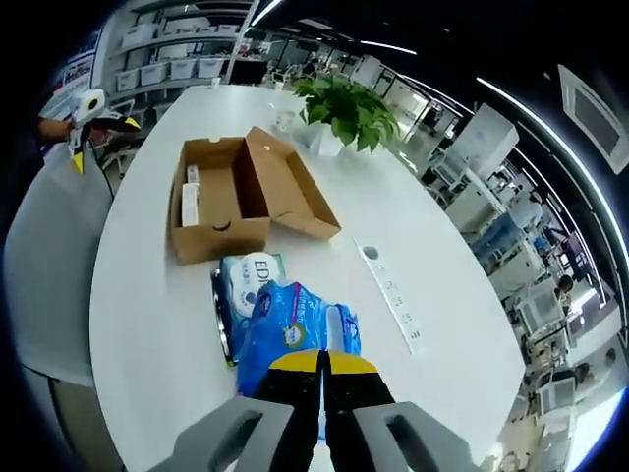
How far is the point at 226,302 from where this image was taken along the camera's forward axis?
25.7cm

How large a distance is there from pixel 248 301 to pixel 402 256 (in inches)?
16.18

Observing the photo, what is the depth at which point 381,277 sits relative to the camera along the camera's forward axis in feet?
1.451

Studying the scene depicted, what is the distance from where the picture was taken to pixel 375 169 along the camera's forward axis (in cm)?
79.5

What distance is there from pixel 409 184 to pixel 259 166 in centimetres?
71.6

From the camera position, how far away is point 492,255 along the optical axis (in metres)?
2.146

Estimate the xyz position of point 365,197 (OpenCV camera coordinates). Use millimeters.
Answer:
(128, -174, 620)

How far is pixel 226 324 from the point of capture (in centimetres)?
25.6

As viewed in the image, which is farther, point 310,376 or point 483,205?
point 483,205

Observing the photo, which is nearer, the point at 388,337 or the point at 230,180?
the point at 388,337

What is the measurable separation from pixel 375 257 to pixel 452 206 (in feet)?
9.562

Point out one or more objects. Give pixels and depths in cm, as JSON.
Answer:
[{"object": "blue soft pack", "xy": [296, 330], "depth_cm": 13.3}, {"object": "potted plant", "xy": [344, 103], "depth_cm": 51.8}]

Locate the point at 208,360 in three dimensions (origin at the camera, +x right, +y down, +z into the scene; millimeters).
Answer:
(-160, 149, 229)

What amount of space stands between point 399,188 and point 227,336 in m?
0.779

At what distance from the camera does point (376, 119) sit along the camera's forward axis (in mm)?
534

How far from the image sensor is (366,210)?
575 millimetres

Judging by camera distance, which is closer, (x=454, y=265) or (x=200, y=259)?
(x=200, y=259)

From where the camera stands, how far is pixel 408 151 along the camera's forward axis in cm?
465.8
